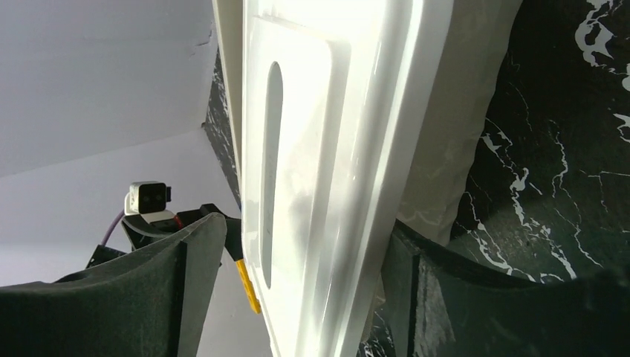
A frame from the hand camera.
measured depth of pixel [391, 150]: 103 mm
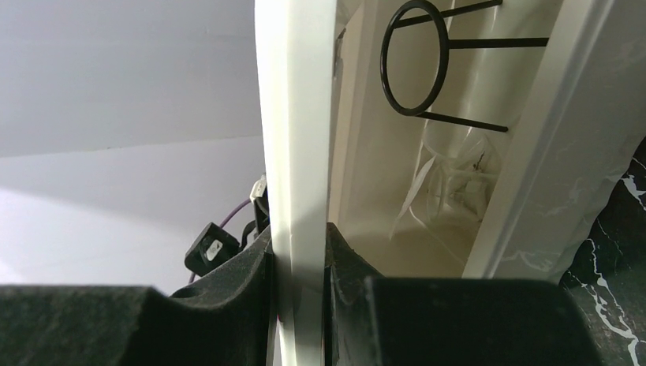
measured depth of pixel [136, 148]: 959 mm
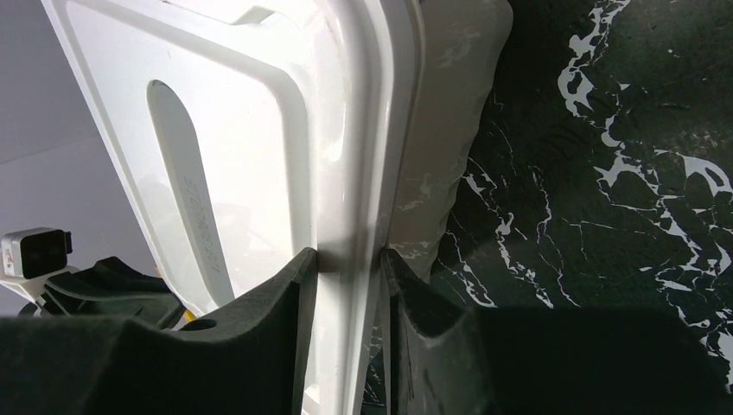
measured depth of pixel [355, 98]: 103 mm
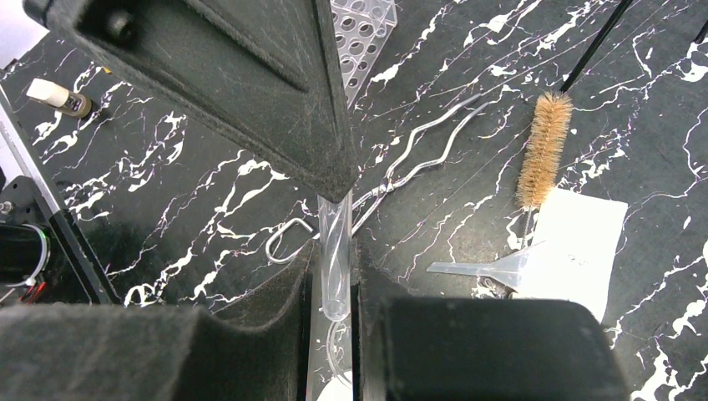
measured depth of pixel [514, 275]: 271 mm
